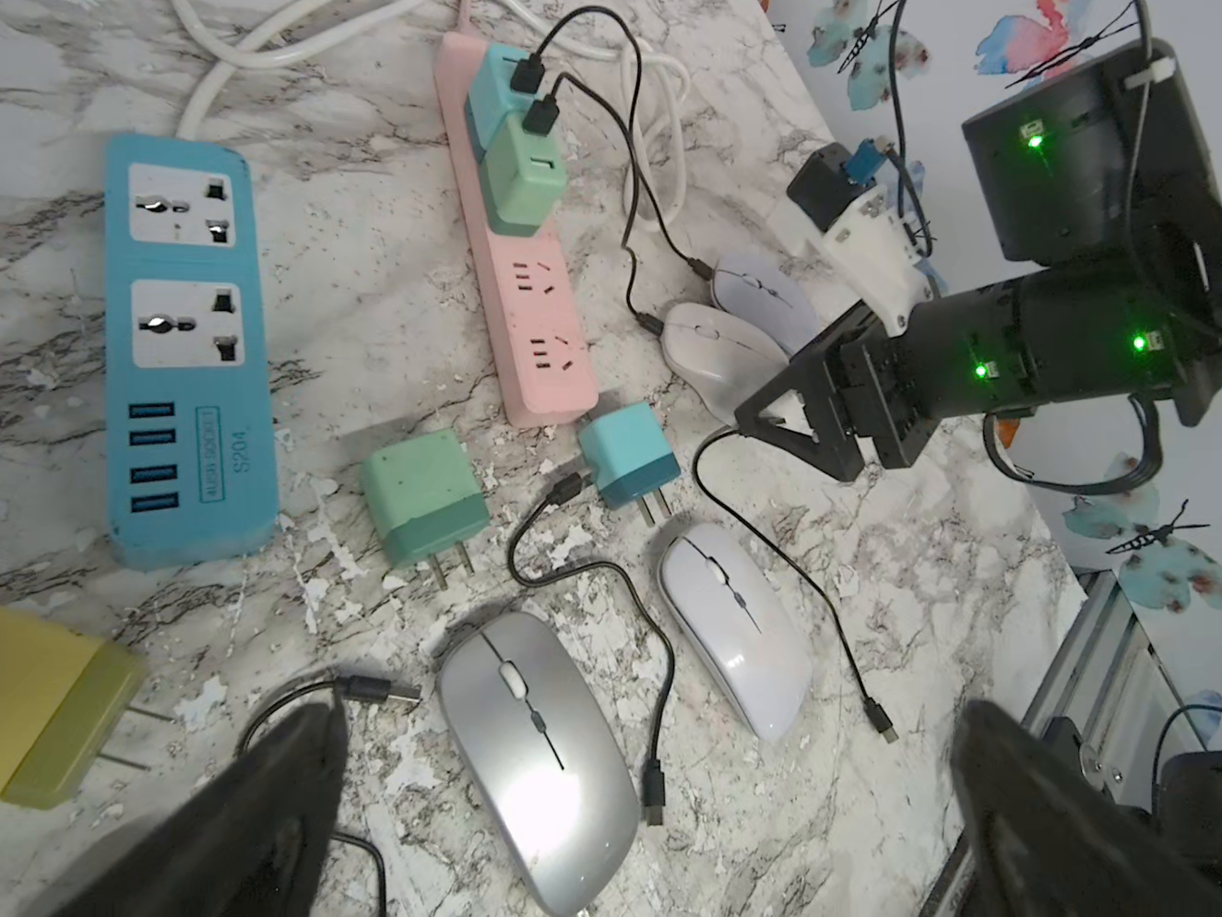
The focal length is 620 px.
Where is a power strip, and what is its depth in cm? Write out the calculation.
Pixel: (188, 384)
Edges: (182, 141), (195, 562)
Size in pixels = √((195 - 182)² + (562 - 141)²) = 421 px
Real size ≈ 16.0 cm
Distance = focal length · real size / size in pixels = 620 · 16.0 / 421 = 23.6 cm
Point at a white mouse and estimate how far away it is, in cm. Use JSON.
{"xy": [723, 353], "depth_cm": 40.2}
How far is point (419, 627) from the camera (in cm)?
26.5
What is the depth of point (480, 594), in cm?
28.4
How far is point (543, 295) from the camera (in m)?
0.33
